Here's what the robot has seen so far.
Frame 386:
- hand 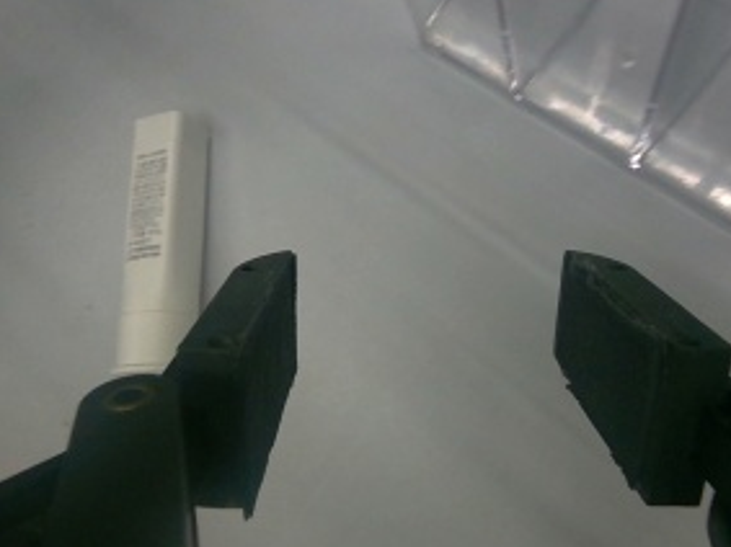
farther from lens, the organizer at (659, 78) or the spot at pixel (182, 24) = The spot at pixel (182, 24).
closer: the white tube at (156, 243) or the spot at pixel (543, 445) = The spot at pixel (543, 445).
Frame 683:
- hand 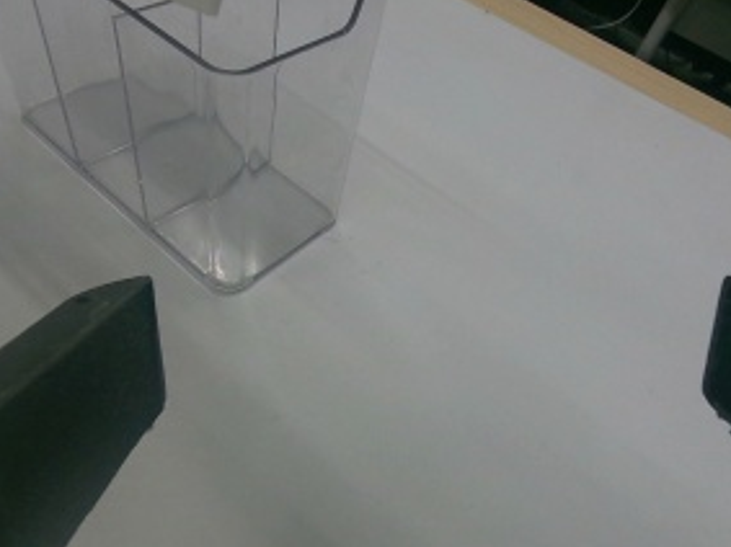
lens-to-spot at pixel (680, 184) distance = 0.28 metres.
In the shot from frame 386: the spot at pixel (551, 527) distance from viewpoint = 0.15 metres.
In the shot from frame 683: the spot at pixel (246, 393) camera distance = 0.17 metres.
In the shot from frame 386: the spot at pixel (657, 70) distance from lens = 0.17 metres.
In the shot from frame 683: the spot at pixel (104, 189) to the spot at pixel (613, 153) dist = 0.24 metres.
